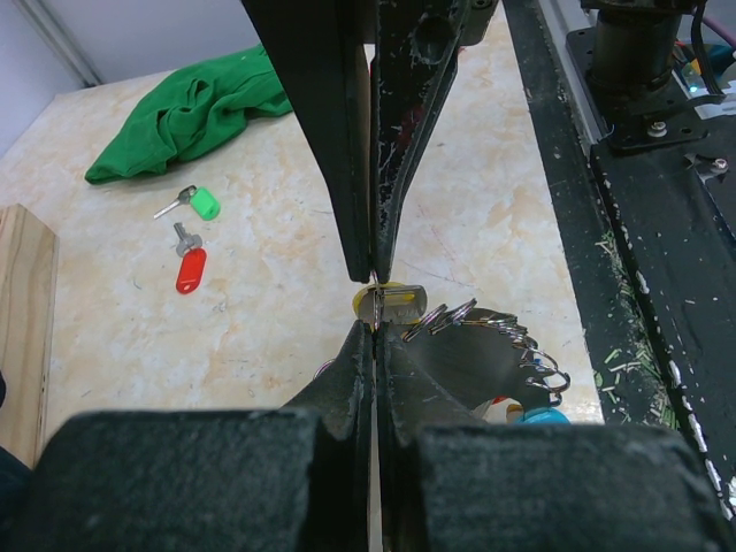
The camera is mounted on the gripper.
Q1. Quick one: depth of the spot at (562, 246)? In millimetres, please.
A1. 323 millimetres

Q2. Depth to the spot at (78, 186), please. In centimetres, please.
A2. 53.1 centimetres

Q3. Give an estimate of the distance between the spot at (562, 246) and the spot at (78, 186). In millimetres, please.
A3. 538 millimetres

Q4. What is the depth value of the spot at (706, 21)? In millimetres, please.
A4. 414 millimetres

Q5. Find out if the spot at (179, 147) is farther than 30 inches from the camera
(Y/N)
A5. N

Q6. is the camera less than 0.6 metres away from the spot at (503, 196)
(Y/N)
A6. Y

